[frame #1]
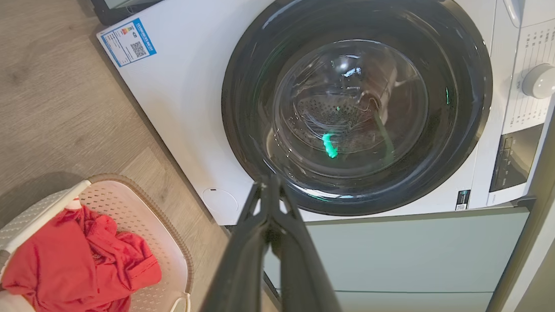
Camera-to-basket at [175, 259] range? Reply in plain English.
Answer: The z-distance from the camera to the basket at [175, 259] is 18.8in.
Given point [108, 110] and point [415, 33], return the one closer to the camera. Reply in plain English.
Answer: Looking at point [108, 110] and point [415, 33], what sits nearer the lens is point [415, 33].
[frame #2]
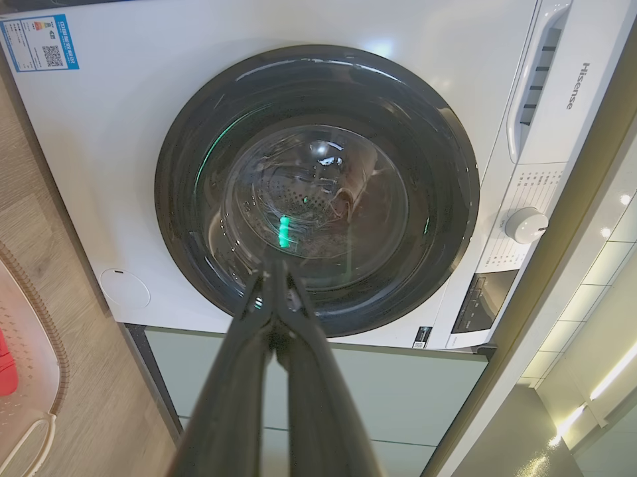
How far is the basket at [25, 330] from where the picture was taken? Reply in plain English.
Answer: From where the picture was taken, the basket at [25, 330] is about 14.7in away.
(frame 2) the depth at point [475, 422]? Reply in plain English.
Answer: The range from the camera to point [475, 422] is 33.1in.
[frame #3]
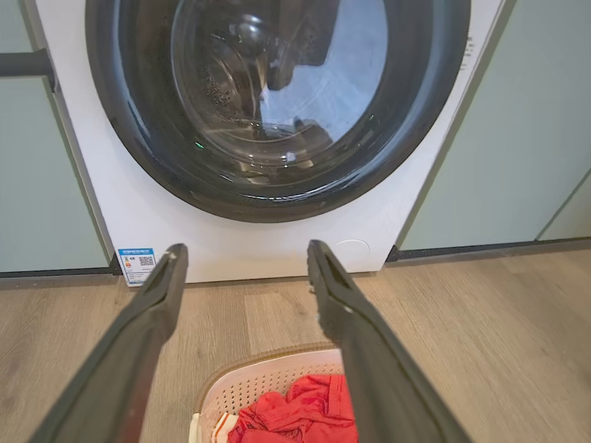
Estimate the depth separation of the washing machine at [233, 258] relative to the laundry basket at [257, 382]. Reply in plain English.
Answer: The washing machine at [233, 258] is farther from the camera than the laundry basket at [257, 382] by 6.9in.
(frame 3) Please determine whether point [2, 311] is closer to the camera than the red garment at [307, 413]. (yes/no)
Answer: no
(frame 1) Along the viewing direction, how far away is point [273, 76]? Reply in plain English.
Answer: Point [273, 76] sits 18.3in from the camera.
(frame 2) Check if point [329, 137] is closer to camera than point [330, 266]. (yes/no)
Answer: yes
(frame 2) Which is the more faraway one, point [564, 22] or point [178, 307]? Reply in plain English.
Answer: Of point [564, 22] and point [178, 307], the one with the larger depth is point [178, 307].
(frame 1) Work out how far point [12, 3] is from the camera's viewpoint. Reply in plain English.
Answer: The camera is separated from point [12, 3] by 15.3in.
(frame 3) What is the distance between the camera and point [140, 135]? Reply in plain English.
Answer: Measured from the camera, point [140, 135] is 15.6in away.
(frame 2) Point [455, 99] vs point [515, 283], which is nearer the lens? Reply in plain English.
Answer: Weighing point [455, 99] against point [515, 283] for camera distance, the nearer is point [455, 99].
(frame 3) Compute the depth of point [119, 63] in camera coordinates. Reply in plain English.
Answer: Measured from the camera, point [119, 63] is 13.2in away.
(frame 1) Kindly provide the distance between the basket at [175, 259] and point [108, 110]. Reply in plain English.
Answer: A string stretched from the basket at [175, 259] to point [108, 110] would measure 13.8in.
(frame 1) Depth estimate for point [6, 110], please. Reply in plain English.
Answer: Seen from the camera, point [6, 110] lies at a depth of 14.5in.
